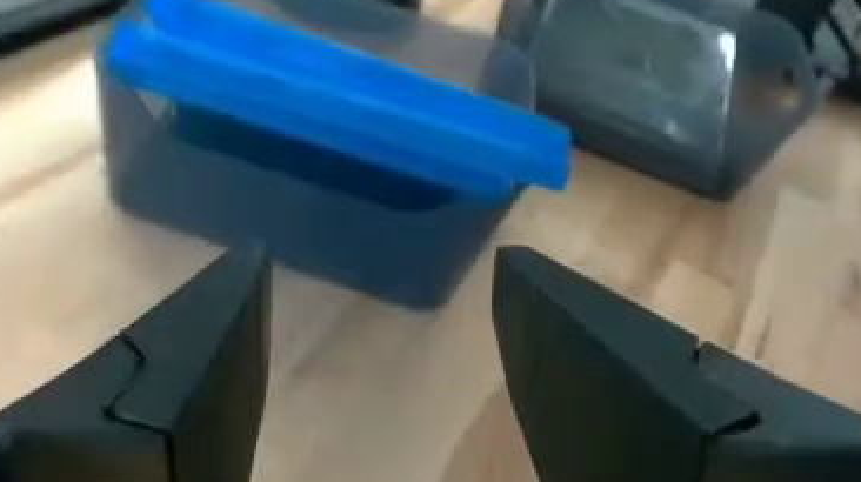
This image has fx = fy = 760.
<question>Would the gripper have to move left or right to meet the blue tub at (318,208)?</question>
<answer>Left</answer>
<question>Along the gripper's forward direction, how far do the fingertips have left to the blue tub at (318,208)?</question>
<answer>8.2 inches</answer>
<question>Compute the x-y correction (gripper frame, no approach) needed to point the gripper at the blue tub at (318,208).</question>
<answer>Left: 0.6 inches / down: 3.2 inches</answer>
